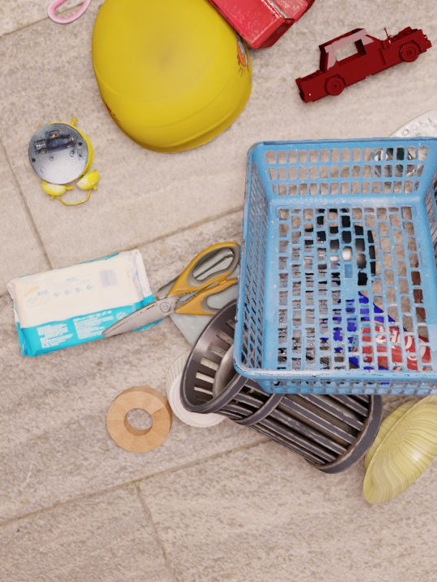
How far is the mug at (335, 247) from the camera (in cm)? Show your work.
Edge pixels: (339, 208), (339, 285)
Real span across the view: about 10.5 cm
Span in the image = 285 - 208 = 77 px
Focal length: about 740 px
Depth = focal length * real span / span in the image = 740 * 10.5 / 77 = 100.9 cm
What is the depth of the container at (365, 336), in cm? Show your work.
Edge pixels: (341, 299), (415, 366)
Real span across the view: about 13.7 cm
Span in the image = sqrt((415 - 341)^2 + (366 - 299)^2) = 100 px
Depth = focal length * real span / span in the image = 740 * 13.7 / 100 = 101.4 cm
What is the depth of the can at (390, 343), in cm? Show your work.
Edge pixels: (349, 356), (431, 358)
Real span across the view: about 10.4 cm
Span in the image = sqrt((431 - 349)^2 + (358 - 356)^2) = 82 px
Depth = focal length * real span / span in the image = 740 * 10.4 / 82 = 93.9 cm
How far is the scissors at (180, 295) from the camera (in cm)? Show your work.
Edge pixels: (113, 336), (229, 242)
Real span across the view: about 20.2 cm
Span in the image = sqrt((229 - 113)^2 + (336 - 242)^2) = 149 px
Depth = focal length * real span / span in the image = 740 * 20.2 / 149 = 100.3 cm
